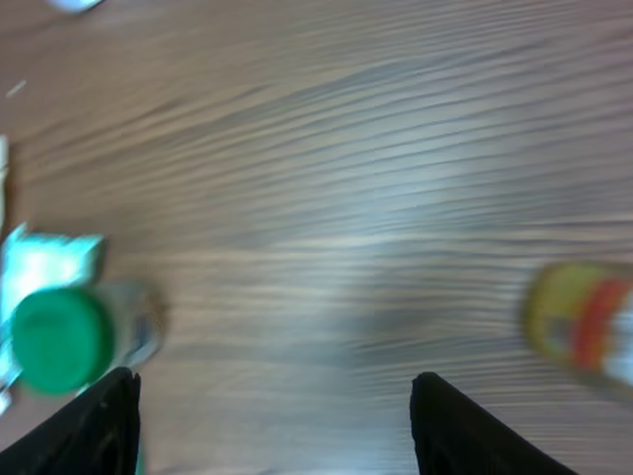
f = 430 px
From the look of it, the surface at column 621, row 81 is 27.9 centimeters from the camera.
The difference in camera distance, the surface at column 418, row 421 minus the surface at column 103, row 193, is -24.5 centimeters.
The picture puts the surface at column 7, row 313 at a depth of 32.1 centimeters.
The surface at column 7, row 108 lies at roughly 35.8 centimeters from the camera.
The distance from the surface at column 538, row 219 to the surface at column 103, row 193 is 32.3 centimeters.
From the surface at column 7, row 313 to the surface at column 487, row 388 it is 36.0 centimeters.
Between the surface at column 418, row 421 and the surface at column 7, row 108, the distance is 42.7 centimeters.
